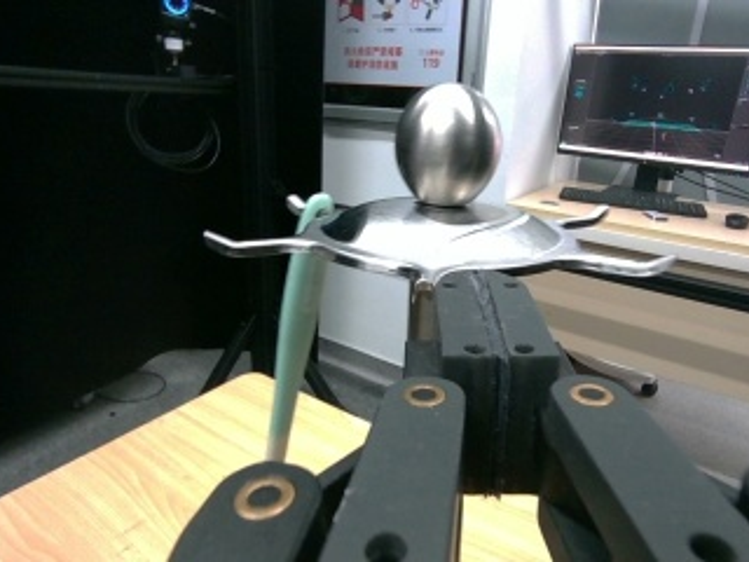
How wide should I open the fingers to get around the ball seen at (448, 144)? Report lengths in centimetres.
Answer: about 3.1 cm
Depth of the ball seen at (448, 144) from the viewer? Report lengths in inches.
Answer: about 5.7 in
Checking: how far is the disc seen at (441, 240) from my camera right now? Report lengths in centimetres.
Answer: about 14.2 cm
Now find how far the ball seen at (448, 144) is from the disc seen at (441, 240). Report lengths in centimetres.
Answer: about 2.8 cm
